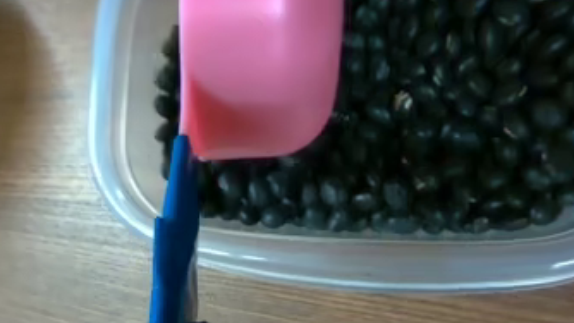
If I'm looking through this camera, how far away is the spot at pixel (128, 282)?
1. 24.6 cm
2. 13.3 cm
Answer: 1.
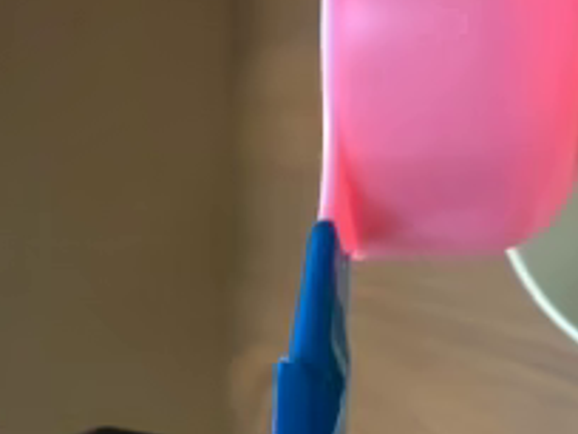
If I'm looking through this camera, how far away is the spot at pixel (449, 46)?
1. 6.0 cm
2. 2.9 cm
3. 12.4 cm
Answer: 3.
